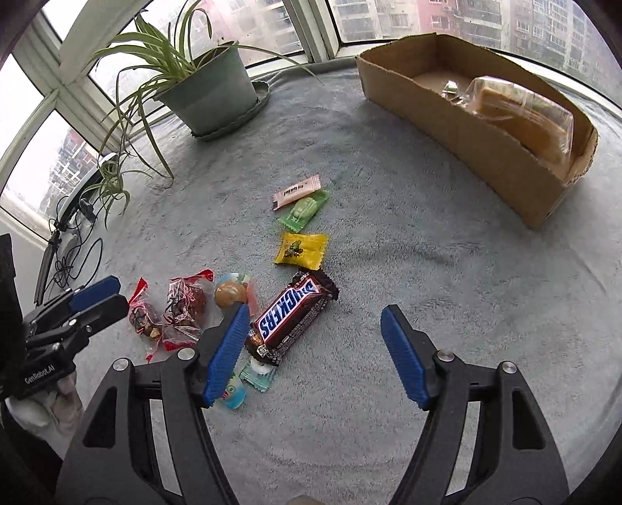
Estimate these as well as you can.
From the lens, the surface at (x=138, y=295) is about 20.8 centimeters away.
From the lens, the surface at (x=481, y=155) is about 14.9 centimeters away.
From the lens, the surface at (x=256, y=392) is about 15.3 centimeters away.
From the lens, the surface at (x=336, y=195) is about 20.6 centimeters away.
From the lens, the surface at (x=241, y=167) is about 26.5 centimeters away.
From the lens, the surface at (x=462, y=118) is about 14.0 centimeters away.
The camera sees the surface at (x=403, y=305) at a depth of 15.2 centimeters.
